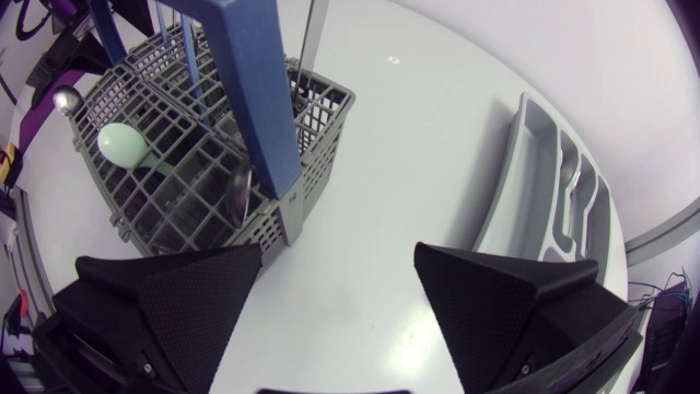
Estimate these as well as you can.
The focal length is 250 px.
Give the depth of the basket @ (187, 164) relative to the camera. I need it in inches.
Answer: 4.5 in
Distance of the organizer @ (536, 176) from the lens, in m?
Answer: 0.297 m
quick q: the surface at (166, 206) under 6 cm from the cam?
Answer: nope
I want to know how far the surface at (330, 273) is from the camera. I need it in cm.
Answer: 21.7 cm
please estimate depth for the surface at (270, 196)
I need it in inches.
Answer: 4.4 in
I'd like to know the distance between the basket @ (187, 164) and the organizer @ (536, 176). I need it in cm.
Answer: 42.7 cm
